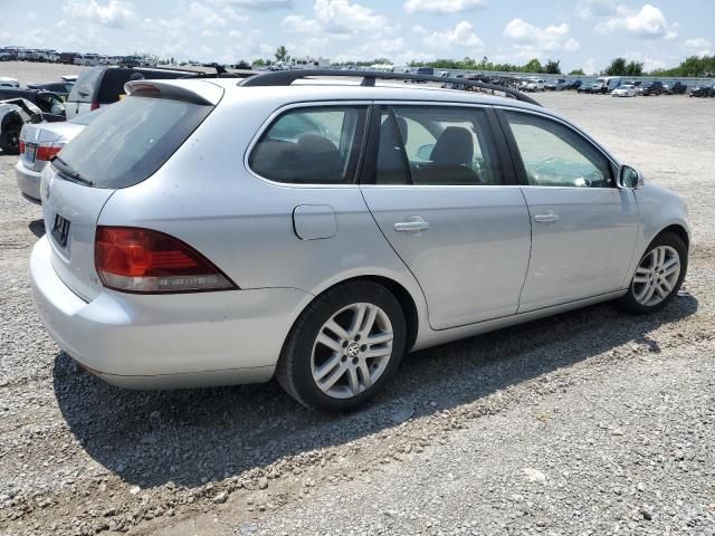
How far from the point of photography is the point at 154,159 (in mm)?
2855

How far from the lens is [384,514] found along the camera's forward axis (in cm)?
265

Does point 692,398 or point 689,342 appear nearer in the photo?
point 692,398

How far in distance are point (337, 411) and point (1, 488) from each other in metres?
1.59

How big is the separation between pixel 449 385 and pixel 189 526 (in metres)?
1.77

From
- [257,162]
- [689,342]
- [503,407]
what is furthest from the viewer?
[689,342]

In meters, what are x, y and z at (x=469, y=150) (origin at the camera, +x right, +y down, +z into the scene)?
(0.68, -0.72, 3.78)

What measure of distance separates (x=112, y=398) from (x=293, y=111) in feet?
6.19

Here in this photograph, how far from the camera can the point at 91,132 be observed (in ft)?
11.3

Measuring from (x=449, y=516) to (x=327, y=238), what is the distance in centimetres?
137

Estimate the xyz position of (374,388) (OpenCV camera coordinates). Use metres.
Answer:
(0.10, 0.67, 3.45)

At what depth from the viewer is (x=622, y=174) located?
445cm

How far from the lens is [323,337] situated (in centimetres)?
319

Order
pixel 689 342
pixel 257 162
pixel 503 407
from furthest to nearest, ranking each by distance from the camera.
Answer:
pixel 689 342 > pixel 503 407 > pixel 257 162

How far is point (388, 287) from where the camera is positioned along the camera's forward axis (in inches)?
134

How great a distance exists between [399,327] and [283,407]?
78cm

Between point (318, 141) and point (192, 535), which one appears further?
point (318, 141)

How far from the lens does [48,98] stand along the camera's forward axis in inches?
642

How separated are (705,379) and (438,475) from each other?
2.10m

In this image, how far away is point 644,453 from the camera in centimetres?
313

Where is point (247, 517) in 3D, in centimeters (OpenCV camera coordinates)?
(-46, 105, 262)

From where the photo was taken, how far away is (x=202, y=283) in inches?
109

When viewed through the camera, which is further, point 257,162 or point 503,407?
point 503,407
